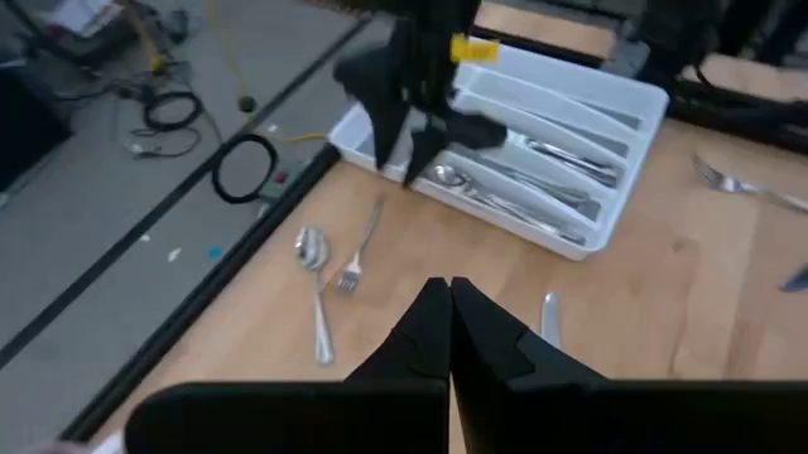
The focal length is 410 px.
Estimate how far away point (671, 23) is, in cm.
52.4
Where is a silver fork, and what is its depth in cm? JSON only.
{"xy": [722, 182], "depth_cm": 53.6}
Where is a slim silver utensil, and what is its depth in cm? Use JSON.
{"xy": [447, 175], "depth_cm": 53.4}
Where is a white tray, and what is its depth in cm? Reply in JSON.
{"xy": [596, 115], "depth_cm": 58.1}
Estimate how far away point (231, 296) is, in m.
0.509
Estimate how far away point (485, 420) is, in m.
0.070
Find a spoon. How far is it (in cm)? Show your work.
Pixel: (309, 244)
Edges: (311, 226), (317, 359)
Span in pixels = sqrt((317 - 311)^2 + (359 - 226)^2) = 133 px
Real span: about 16.8 cm
Depth = focal length * real span / span in pixels = 410 * 16.8 / 133 = 51.8 cm
